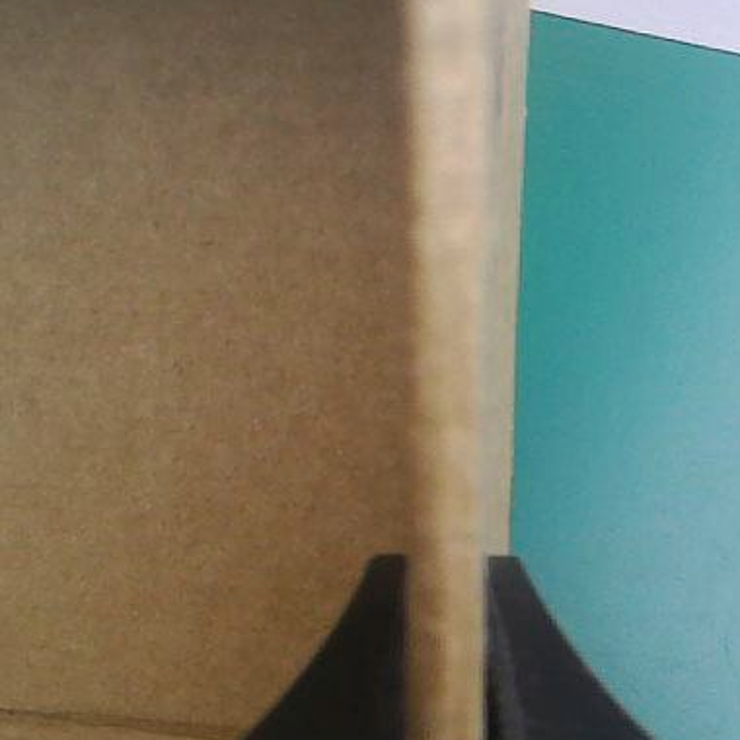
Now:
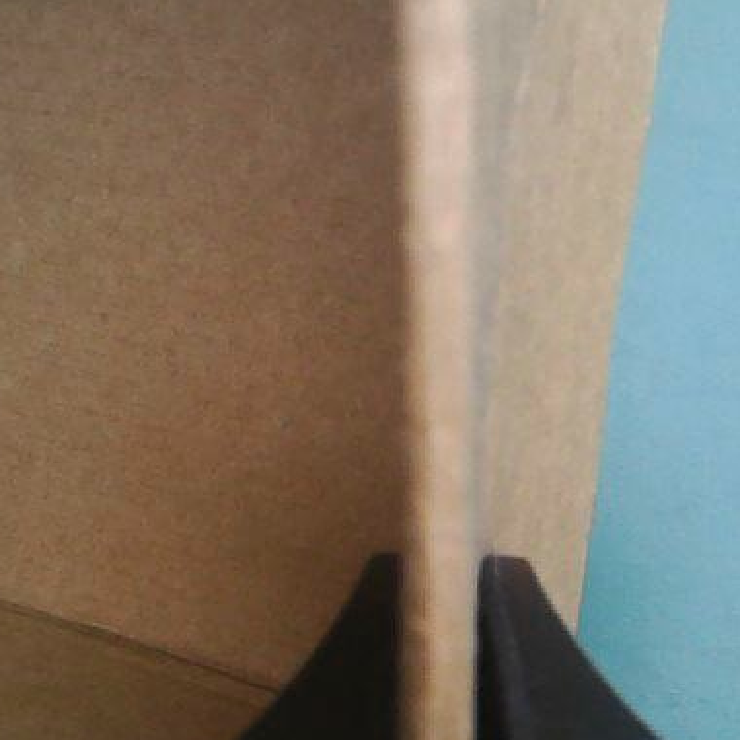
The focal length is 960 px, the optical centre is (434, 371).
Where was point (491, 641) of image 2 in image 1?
on the gripper
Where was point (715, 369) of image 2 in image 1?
[659, 494]
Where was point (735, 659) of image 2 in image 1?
[665, 661]
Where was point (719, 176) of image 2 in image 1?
[664, 392]
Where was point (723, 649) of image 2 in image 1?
[658, 655]
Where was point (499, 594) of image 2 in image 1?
on the gripper
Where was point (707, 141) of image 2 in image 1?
[658, 374]
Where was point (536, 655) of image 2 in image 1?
on the gripper
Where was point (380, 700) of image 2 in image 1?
on the gripper
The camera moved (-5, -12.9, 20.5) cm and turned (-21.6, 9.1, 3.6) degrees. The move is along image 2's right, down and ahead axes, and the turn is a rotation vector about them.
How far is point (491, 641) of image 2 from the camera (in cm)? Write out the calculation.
Same point in image 1: it moves with the camera, so can't triangulate
Estimated depth ≈ 9.7 cm
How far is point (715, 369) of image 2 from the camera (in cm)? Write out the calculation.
Same point in image 1: (659, 494)
Lens distortion: small
With the camera's turn undone = (659, 494) rotated by (21.6, -9.1, -3.6) degrees = (500, 117)
Disparity in y = 117 - 369 = -252 px
Pixels from centre = 117 - 371 = -254 px
Depth = (focal length · move down - pixels from centre · move ahead) / disparity = (960 · (-12.9) - (-254) · 20.5) / (-252) = (-12384 - (-5207)) / (-252) = -7177 / (-252) = 28.5 cm
